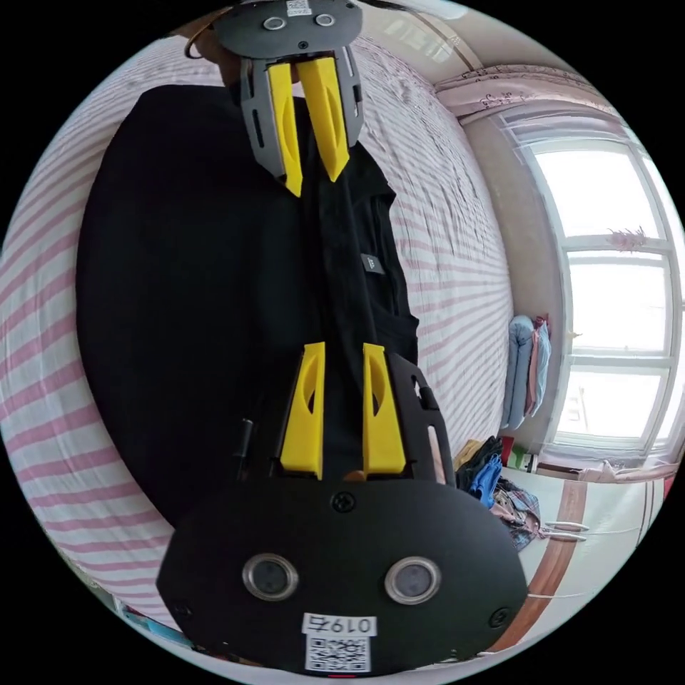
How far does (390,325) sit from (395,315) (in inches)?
0.68

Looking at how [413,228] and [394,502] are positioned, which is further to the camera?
[413,228]

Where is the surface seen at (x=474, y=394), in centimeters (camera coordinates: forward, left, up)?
(54.2, -40.2, -14.4)

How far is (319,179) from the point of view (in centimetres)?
17.2

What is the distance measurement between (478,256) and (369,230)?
0.550 metres

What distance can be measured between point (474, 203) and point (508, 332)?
0.690 m

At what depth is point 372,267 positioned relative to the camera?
0.235m

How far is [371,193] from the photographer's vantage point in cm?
22.7

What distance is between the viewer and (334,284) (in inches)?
7.40

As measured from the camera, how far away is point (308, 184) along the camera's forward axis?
0.169 meters

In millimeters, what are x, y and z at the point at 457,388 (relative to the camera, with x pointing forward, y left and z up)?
(446, -278, -98)

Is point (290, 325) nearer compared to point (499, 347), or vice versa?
point (290, 325)

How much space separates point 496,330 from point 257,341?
2.908 ft

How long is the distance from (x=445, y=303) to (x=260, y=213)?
1.215ft

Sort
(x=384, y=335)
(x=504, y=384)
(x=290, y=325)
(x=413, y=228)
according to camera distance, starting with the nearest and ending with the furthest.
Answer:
1. (x=290, y=325)
2. (x=384, y=335)
3. (x=413, y=228)
4. (x=504, y=384)

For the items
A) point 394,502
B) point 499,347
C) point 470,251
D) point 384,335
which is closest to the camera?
point 394,502

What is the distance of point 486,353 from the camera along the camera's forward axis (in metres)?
0.599

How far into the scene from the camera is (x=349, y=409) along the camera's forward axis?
214mm

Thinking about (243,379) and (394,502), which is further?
(243,379)

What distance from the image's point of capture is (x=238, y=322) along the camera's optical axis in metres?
0.148

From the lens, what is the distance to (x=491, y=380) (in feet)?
2.170

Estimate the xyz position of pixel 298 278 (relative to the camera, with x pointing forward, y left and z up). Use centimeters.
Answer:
(17.6, 4.3, 6.5)

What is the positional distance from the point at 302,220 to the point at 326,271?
5.9 centimetres
